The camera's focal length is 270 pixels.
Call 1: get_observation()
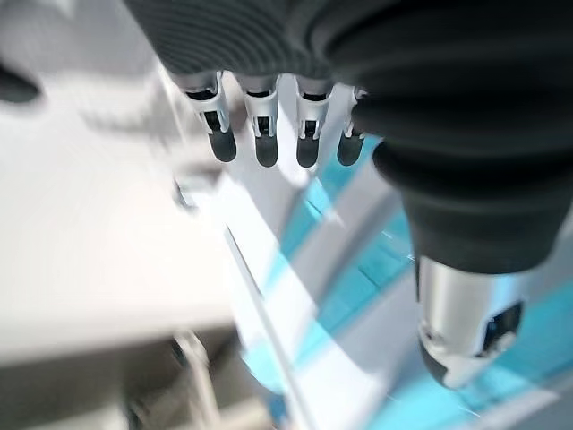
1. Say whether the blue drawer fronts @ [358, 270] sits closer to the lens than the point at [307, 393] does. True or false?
true
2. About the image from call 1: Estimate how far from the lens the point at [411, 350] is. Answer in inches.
9 inches
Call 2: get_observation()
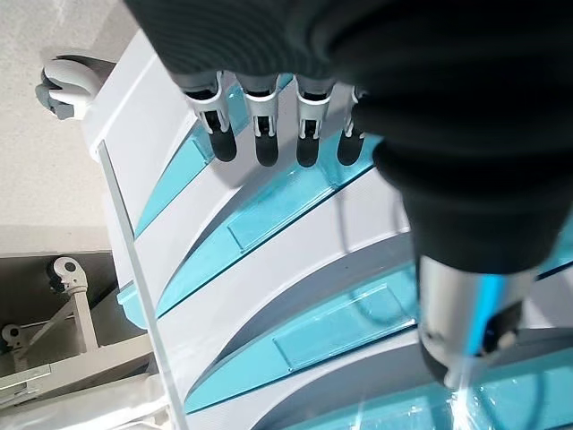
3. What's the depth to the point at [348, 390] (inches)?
7 inches
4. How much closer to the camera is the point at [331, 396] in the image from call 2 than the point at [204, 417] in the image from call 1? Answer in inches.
34 inches
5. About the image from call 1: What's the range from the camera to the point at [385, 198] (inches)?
9 inches
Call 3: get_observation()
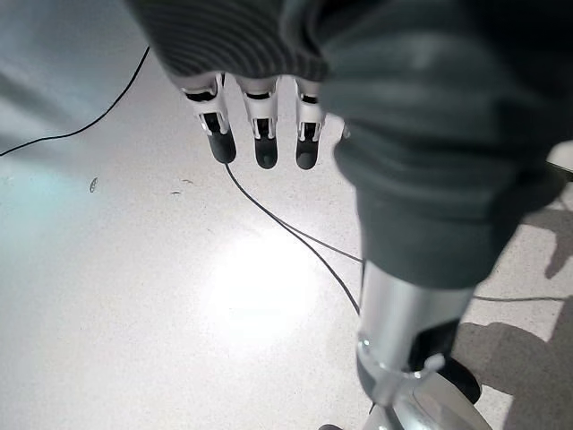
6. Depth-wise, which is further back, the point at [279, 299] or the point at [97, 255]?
the point at [97, 255]
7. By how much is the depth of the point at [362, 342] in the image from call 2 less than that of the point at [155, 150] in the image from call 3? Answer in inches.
27 inches
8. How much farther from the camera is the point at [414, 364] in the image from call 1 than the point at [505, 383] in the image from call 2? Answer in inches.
3 inches
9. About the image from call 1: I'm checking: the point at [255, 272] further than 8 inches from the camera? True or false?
true
